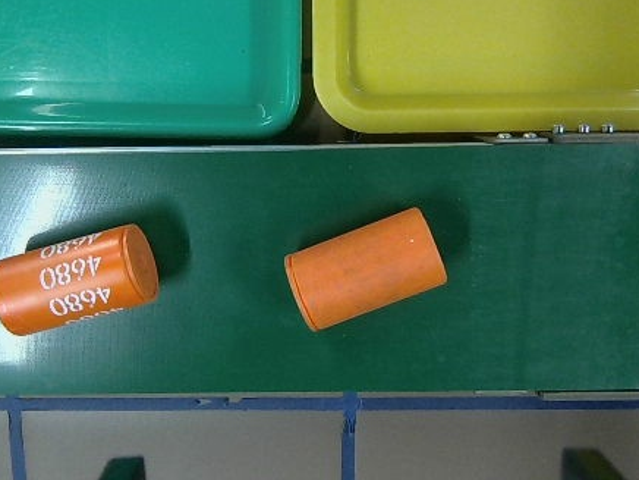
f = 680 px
How far away from the viewer does the spot at (443,477) sit? (in centimeters)

51.0 centimetres

How far away from the viewer does the spot at (280,289) sit? (in centimeters)

40.9 centimetres

How far away from the viewer does the spot at (0,364) sit? (in centimeters)

41.7 centimetres

How far away from the viewer does the spot at (402,439) sit? (in centimeters)

50.3 centimetres

How far away from the viewer does the spot at (27,102) sit? (in centimeters)

44.4 centimetres

How far away from the viewer does the spot at (90,77) sit? (in centimeters)

44.3 centimetres

Estimate the camera's range to the spot at (60,194). (in centimeters)

39.5 centimetres

